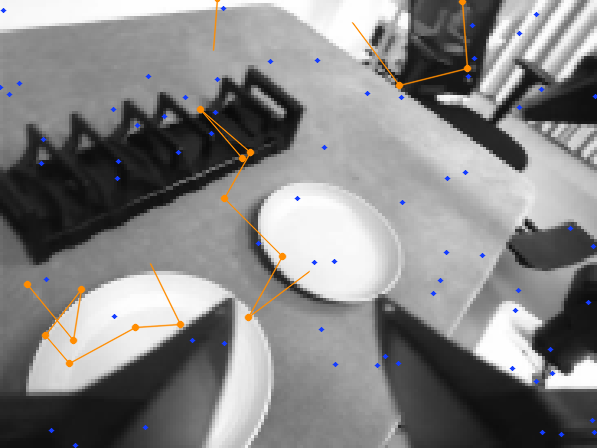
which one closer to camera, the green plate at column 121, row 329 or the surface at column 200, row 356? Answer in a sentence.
The surface at column 200, row 356 is closer to the camera.

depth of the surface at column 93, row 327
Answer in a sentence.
It's 39.5 centimeters away.

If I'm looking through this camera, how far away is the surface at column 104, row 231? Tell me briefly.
Roughly 47.9 centimeters from the viewpoint.

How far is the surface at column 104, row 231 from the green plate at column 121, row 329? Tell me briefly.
Approximately 12.8 centimeters.

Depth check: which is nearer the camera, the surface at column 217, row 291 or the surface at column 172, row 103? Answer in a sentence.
The surface at column 217, row 291 sits closer.

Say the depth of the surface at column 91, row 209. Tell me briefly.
47.0 centimeters.

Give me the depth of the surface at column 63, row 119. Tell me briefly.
Around 57.6 centimeters.

